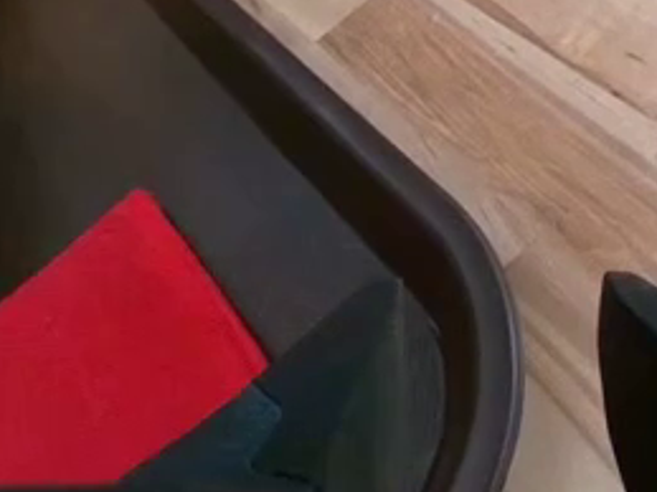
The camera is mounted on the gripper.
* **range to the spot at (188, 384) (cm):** 21.6
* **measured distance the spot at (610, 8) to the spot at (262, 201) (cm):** 11.9
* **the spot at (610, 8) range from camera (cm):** 23.3
